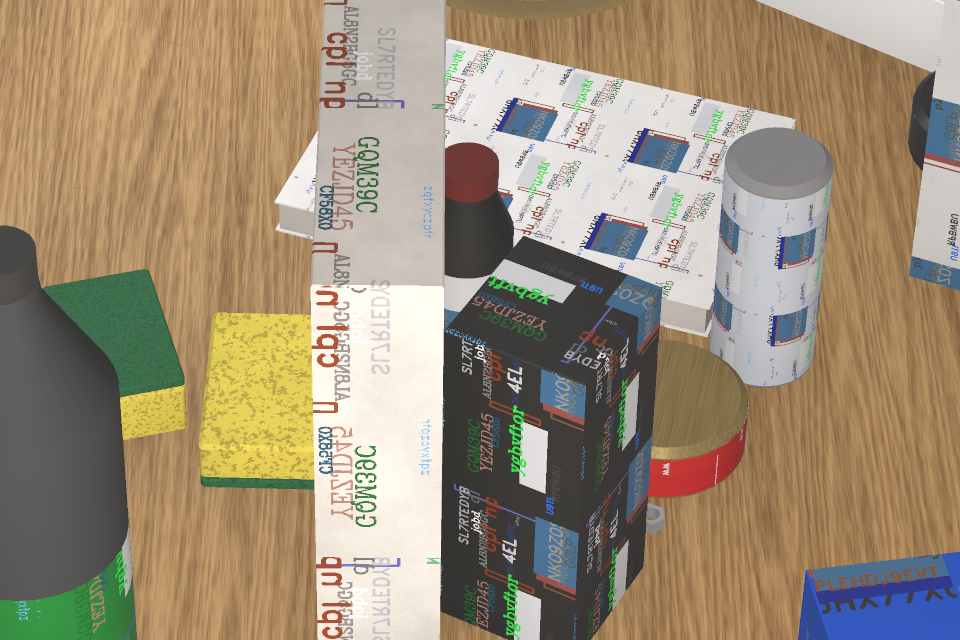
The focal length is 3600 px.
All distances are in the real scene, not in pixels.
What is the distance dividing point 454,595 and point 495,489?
0.083 meters

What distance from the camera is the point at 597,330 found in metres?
1.586

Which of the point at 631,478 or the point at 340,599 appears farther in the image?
the point at 631,478

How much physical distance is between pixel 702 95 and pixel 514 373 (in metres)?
0.458

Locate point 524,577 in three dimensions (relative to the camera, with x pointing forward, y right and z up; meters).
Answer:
(1.661, 0.021, -0.119)

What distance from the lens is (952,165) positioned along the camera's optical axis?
1831 millimetres

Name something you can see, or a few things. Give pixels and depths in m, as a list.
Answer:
- box [547,444]: 1.597 m
- nut [657,515]: 1.754 m

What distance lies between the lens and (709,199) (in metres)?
1.902

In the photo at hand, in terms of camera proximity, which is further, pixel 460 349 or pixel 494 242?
pixel 494 242

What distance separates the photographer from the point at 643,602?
171.5 centimetres

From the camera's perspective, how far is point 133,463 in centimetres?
177.8

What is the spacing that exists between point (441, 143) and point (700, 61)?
21.68 inches

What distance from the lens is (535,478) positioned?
161.5 cm

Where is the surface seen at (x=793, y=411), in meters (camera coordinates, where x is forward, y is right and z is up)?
(1.814, 0.158, -0.046)

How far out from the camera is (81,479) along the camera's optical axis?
1467mm

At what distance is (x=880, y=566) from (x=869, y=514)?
13.9 centimetres

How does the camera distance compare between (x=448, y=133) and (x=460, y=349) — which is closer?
(x=460, y=349)

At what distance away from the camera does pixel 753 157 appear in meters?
1.751
